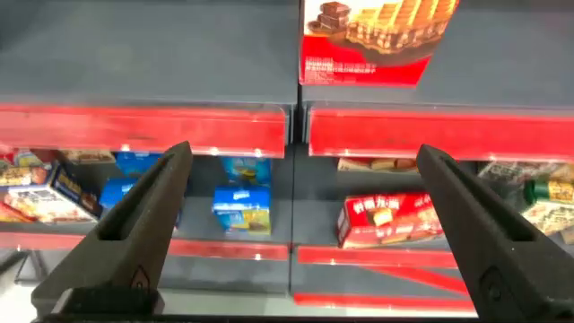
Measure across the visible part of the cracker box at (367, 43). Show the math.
Physical size: about 9.5 cm
Edge pixels: (301, 43), (438, 43)
Size in pixels = 438 - 301 = 137 px
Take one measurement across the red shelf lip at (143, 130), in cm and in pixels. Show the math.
Physical size: about 3.8 cm
Edge pixels: (143, 107), (143, 150)
Size in pixels = 150 - 107 = 43 px
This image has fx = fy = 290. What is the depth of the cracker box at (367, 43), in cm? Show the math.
Distance = focal length * physical size / size in pixels = 290 * 9.5 / 137 = 20.1 cm
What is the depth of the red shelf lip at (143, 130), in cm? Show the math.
Distance = focal length * physical size / size in pixels = 290 * 3.8 / 43 = 25.6 cm
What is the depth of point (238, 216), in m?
0.514
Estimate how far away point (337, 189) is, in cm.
63.7
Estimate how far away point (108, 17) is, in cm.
29.8
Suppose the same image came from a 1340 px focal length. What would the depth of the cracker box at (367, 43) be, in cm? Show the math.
Distance = focal length * physical size / size in pixels = 1340 * 9.5 / 137 = 92.9 cm
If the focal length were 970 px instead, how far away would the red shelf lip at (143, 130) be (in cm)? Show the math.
Distance = focal length * physical size / size in pixels = 970 * 3.8 / 43 = 85.7 cm
